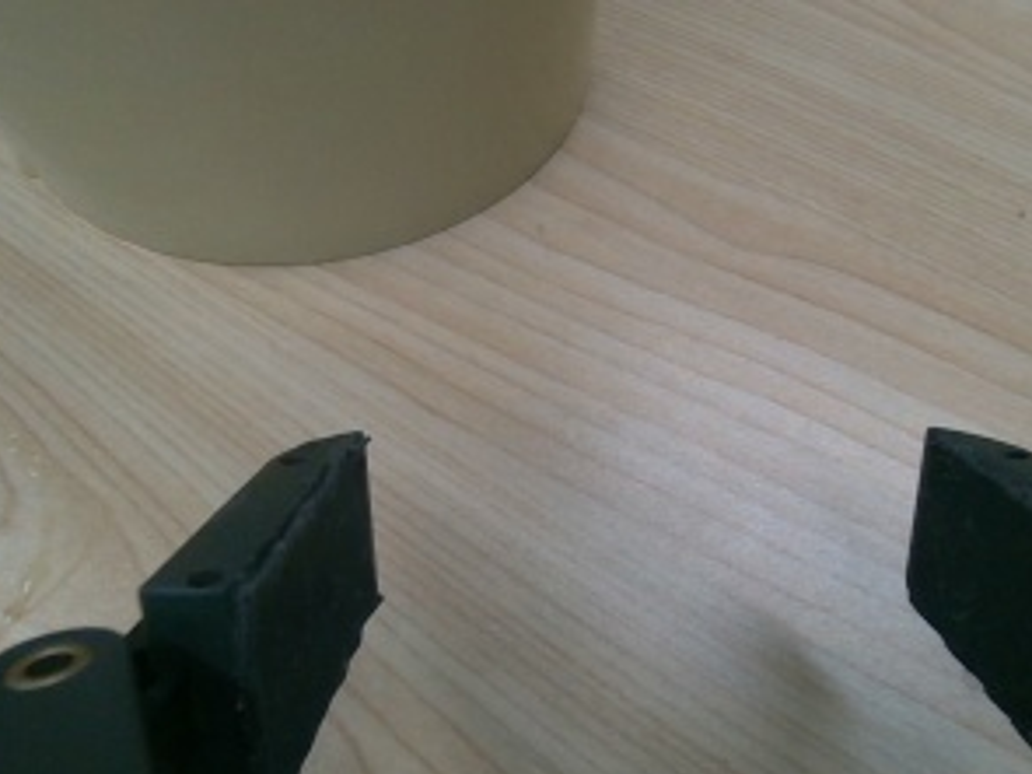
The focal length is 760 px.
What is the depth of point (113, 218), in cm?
14.7
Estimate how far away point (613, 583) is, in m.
0.123
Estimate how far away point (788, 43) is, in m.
0.193
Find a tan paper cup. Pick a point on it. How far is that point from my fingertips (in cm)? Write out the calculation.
Where the fingertips would meet: pixel (635, 464), depth: about 11.2 cm
Tan paper cup: pixel (253, 131), depth: about 12.2 cm
Forward = object depth - fingertip depth = 12.2 - 11.2 = 1.0 cm
Right of the fingertips: about -6.1 cm
Down from the fingertips: about -5.3 cm
Total distance = sqrt(forward^2 + right^2 + down^2) = sqrt(1.0^2 + (-6.1)^2 + (-5.3)^2) = 8.1 cm
